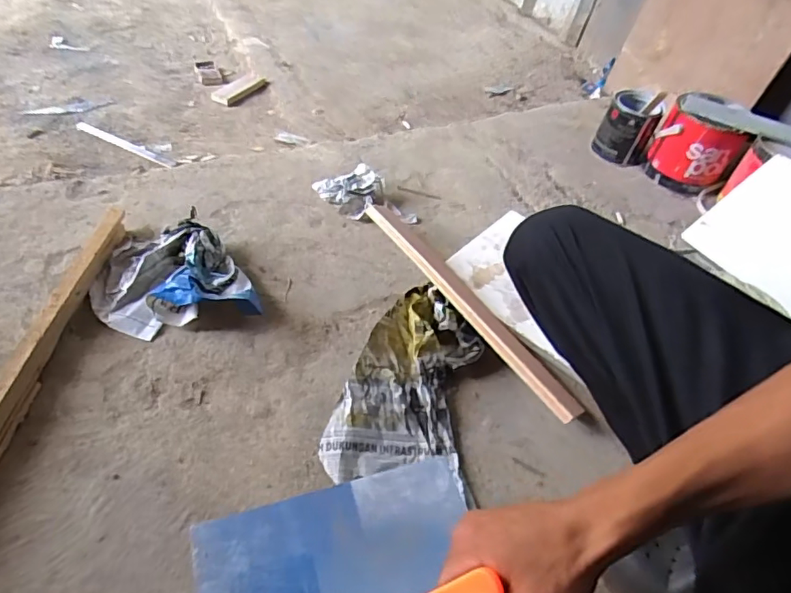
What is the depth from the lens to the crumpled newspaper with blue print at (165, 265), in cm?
80.2
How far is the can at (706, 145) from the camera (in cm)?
113.3
